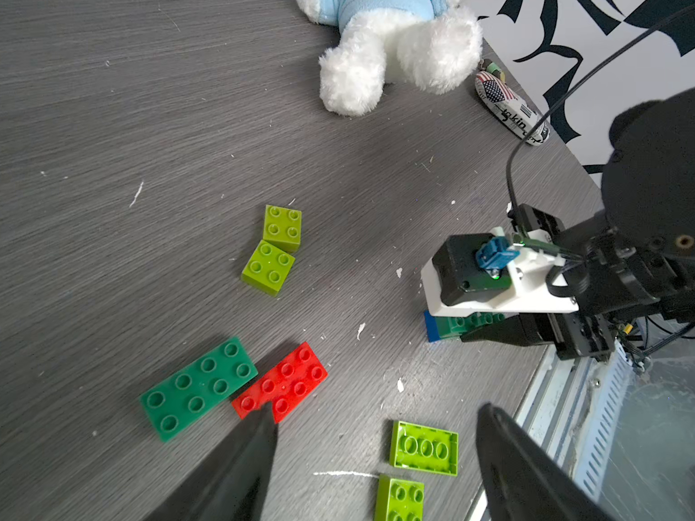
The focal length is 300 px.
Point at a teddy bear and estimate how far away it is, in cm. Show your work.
Location: (412, 39)
Endpoints: (321, 55), (480, 55)
Size in the image = 480 - 321 = 159 px
True size ≈ 15.9 cm
Depth = focal length × true size / size in the image = 300 × 15.9 / 159 = 30.0 cm
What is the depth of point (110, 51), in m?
0.272
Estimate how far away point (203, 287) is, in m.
0.239
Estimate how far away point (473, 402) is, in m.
0.311
